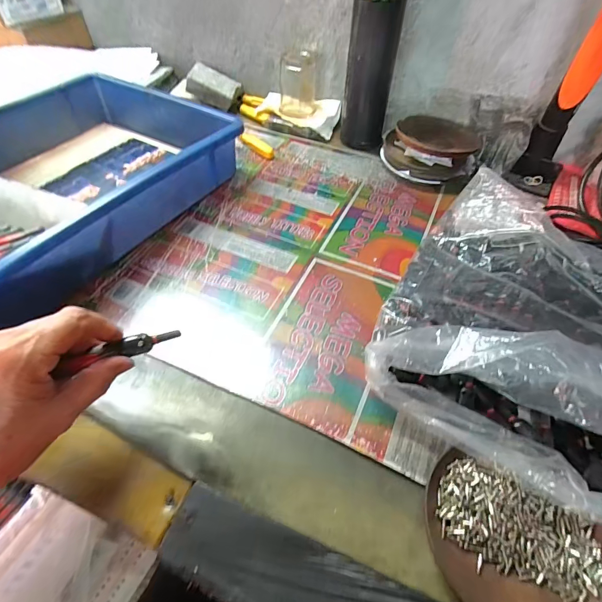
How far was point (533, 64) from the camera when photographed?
47.2 cm

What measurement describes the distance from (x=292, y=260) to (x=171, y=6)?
1.727 ft

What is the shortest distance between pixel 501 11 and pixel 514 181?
210mm

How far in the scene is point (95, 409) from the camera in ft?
0.957

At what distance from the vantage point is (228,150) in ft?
1.522

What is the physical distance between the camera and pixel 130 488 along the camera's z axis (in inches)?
10.23

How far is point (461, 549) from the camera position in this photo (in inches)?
9.30

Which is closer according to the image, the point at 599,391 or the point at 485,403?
the point at 599,391

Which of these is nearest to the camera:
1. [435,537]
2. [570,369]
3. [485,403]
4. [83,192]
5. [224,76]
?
[435,537]

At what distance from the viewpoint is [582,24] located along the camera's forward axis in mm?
420

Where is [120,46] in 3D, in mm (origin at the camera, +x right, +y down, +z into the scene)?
(-333, -470, 665)

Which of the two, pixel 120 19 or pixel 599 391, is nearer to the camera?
pixel 599 391

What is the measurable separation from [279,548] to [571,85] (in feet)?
1.831

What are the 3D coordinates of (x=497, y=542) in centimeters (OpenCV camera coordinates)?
(12.9, 15.8, 23.6)

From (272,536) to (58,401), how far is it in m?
0.158

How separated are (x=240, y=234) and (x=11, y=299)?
9.03 inches

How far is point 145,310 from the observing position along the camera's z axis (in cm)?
36.1

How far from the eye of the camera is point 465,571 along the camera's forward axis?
22.8cm

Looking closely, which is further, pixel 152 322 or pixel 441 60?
pixel 441 60

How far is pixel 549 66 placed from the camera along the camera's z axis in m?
0.466

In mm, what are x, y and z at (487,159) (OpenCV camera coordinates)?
(269, -205, 520)

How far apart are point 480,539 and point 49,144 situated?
683 mm

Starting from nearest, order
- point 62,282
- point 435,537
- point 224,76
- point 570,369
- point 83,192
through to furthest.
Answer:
point 435,537 → point 570,369 → point 62,282 → point 83,192 → point 224,76
